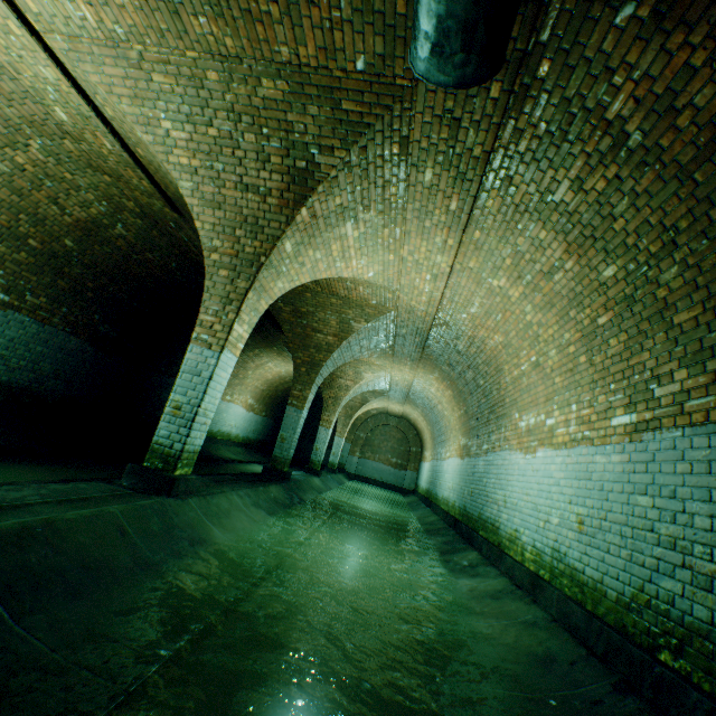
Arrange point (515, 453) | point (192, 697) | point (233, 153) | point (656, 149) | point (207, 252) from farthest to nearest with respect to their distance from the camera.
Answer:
point (515, 453), point (207, 252), point (233, 153), point (656, 149), point (192, 697)

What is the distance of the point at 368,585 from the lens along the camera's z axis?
15.0 feet

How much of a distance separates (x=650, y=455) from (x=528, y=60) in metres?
3.44

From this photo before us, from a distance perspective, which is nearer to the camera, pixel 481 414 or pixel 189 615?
pixel 189 615

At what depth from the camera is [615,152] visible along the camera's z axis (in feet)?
9.89

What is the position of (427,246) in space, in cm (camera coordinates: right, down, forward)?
(106, -169, 543)

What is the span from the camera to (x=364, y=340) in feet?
32.2

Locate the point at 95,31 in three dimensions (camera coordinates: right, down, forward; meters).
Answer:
(-2.72, -3.38, 3.71)

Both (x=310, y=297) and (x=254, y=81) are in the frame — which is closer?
(x=254, y=81)

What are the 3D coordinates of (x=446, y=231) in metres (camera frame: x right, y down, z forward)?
(1.24, -1.77, 4.98)

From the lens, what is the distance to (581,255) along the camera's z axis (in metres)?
3.92

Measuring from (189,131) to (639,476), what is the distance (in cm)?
597

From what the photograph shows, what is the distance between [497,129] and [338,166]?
1.71 meters

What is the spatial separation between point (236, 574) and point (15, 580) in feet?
5.85

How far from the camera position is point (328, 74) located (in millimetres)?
3465

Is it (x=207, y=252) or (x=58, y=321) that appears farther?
(x=58, y=321)

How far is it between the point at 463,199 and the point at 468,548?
614 centimetres

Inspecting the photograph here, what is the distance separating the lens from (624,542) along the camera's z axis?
3141 mm

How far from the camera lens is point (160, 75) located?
12.9 feet

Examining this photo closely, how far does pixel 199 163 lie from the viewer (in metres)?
4.50

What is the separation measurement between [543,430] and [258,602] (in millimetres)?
4338

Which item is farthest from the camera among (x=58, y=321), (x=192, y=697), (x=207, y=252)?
(x=58, y=321)

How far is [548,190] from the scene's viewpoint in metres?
3.76
